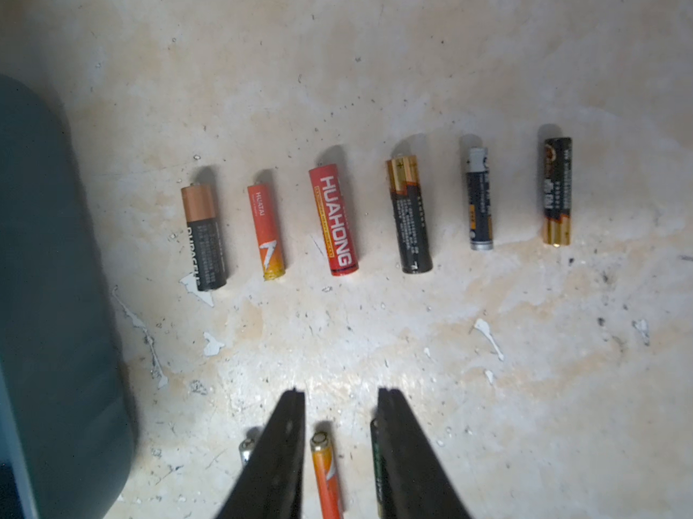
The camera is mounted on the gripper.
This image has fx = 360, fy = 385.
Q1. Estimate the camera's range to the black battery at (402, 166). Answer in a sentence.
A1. Seen from the camera, the black battery at (402, 166) lies at a depth of 157mm.

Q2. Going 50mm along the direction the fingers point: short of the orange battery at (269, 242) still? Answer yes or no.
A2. yes

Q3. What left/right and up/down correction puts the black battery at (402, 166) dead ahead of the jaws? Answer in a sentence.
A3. Aligning the claw with the black battery at (402, 166) in the gripper's own frame takes 28mm to the right and 32mm up.

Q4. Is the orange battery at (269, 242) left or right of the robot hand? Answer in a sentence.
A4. To bring the tool in line with the orange battery at (269, 242), nudge it left.

